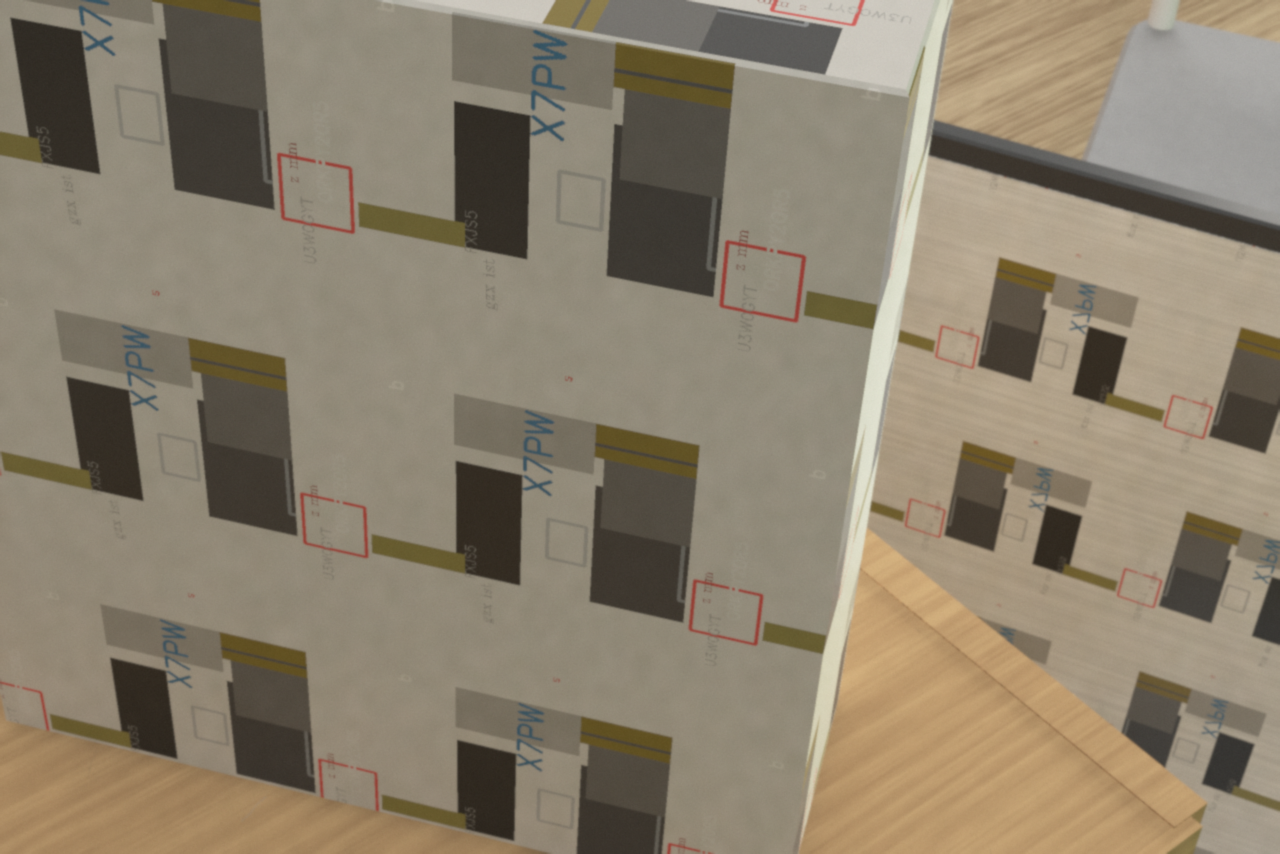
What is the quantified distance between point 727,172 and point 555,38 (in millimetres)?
35

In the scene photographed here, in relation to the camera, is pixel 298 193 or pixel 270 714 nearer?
pixel 298 193

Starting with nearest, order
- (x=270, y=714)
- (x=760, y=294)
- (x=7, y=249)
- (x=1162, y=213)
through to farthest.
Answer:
(x=760, y=294)
(x=7, y=249)
(x=270, y=714)
(x=1162, y=213)

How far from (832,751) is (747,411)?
0.475ft

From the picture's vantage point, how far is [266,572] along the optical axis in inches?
17.23

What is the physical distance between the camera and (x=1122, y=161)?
2.141 metres

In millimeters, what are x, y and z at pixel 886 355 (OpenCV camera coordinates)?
(47, -14, 412)

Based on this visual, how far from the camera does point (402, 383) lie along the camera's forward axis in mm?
396

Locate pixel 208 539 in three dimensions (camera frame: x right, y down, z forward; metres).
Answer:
(-0.086, 0.022, 0.436)

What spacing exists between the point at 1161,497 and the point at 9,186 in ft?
1.509

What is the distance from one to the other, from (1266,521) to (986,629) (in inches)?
9.26

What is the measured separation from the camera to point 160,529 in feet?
1.436

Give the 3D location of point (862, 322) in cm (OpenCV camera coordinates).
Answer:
(3.7, -1.7, 36.0)

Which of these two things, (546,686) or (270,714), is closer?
(546,686)

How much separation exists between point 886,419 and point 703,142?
433mm

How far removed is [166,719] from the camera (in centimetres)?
47.7

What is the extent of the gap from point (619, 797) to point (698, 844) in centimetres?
2.0

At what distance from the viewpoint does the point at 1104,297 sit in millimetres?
702

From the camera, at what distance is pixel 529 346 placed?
382 mm

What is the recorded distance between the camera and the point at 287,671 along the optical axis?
456 millimetres

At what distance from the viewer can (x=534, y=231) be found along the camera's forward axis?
366mm

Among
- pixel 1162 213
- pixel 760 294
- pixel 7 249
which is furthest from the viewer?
pixel 1162 213

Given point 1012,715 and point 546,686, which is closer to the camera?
point 546,686
